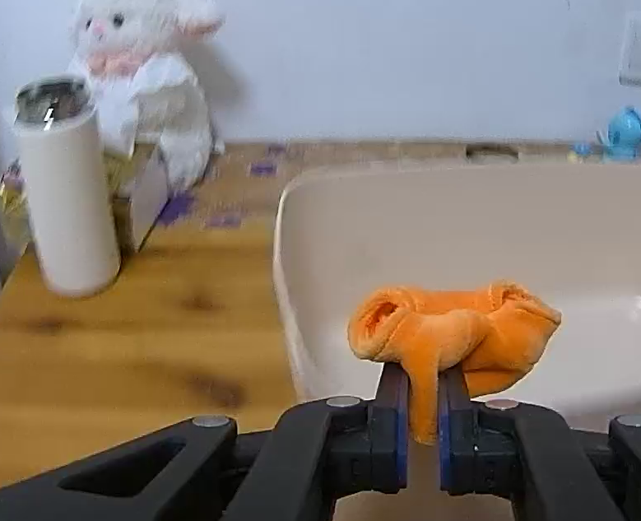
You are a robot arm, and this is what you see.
Input: Which lies at a shorter distance from the camera: the spot at pixel (x=267, y=518) or the spot at pixel (x=494, y=271)?
Output: The spot at pixel (x=267, y=518) sits closer.
Input: Looking at this photo, is the spot at pixel (x=543, y=513) or the spot at pixel (x=258, y=300) farther from where the picture was taken?
Output: It's the spot at pixel (x=258, y=300).
Input: From where the camera is, is the spot at pixel (x=91, y=297) the more distant one compared to the spot at pixel (x=594, y=11)?
Output: No
Input: dist the spot at pixel (x=258, y=300) to the spot at pixel (x=91, y=297)? A rough figure will do.
Output: Straight line: 13 cm.
Input: What's the straight distance from the spot at pixel (x=494, y=271) over to the spot at pixel (x=543, y=513)? A rough figure will do.
Output: That's roughly 35 cm.
Input: From the camera, how far is the spot at pixel (x=337, y=79)? A rough figure will do.
Output: The camera is 67 cm from the spot at pixel (x=337, y=79).
